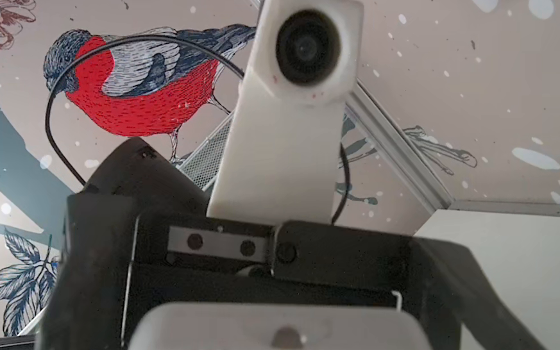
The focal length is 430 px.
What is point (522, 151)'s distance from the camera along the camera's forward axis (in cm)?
55.9

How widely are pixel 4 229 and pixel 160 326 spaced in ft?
2.694

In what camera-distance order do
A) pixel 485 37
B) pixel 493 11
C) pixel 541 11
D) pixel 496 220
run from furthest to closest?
1. pixel 496 220
2. pixel 485 37
3. pixel 493 11
4. pixel 541 11

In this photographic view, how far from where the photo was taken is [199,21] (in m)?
0.799

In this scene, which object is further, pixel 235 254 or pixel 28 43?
pixel 28 43

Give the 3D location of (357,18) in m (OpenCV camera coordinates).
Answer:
(0.025, -0.047, 0.152)

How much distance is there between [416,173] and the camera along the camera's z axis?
2.647 ft

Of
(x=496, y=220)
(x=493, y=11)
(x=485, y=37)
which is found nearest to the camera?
(x=493, y=11)

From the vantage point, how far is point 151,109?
2.573 ft

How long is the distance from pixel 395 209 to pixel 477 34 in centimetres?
38.8

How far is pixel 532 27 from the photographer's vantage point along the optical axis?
0.438 metres

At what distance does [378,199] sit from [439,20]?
14.14 inches

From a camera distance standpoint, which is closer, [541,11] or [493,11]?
[541,11]

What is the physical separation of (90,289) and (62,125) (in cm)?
76.7

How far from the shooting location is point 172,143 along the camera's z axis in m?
0.786

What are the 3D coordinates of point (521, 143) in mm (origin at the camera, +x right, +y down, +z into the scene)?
(299, -32, 553)

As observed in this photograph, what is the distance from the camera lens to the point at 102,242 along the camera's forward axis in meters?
0.106

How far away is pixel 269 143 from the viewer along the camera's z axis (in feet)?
0.508

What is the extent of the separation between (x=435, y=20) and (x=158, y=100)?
1.542ft

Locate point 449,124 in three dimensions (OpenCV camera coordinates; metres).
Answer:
(0.249, -0.064, 0.657)

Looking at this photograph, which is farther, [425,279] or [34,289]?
[34,289]

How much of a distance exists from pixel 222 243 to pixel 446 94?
1.759 feet

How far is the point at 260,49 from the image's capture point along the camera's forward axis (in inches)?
5.90
